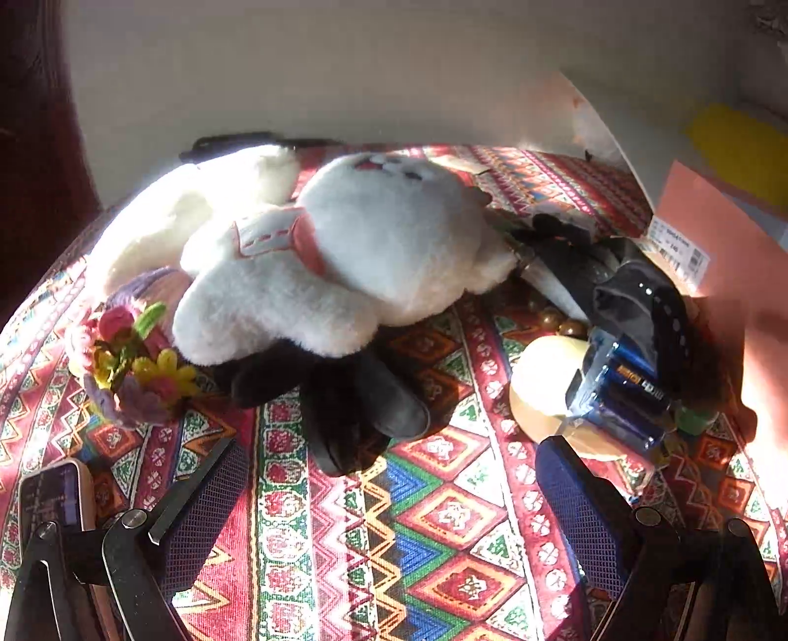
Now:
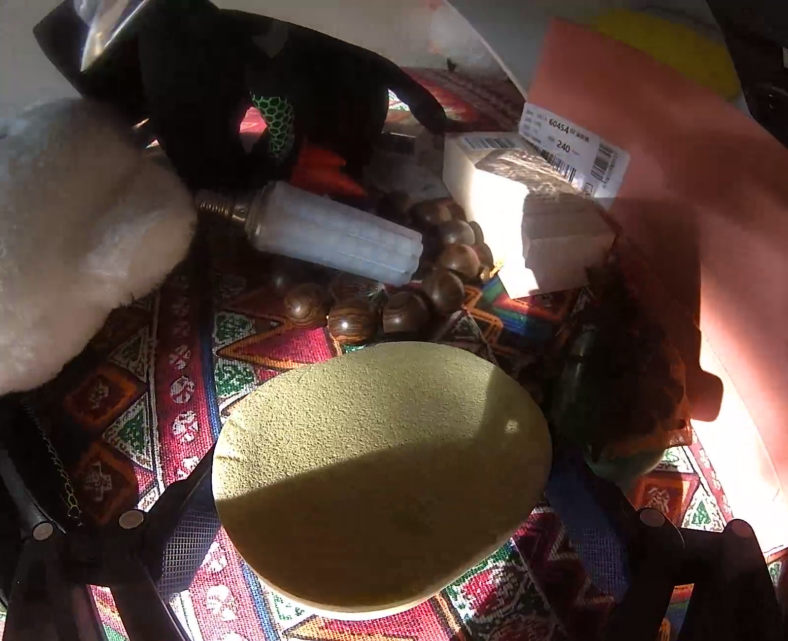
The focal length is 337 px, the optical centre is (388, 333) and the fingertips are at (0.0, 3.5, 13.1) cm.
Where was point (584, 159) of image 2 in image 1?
[685, 257]
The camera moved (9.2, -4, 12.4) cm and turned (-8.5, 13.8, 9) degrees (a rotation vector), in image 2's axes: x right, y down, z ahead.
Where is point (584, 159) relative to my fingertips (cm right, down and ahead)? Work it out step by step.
Match in image 1: (685, 257)
Lens distortion: too large to triangulate
Depth: about 15.4 cm
Right of the camera: about 11.3 cm
Down from the camera: about -10.0 cm
From the fingertips = (right, down, depth) - fingertips = (11.3, -10.0, 15.4) - (0.0, 3.5, 13.1) = (11.3, -13.5, 2.3) cm
Between the fingers? no
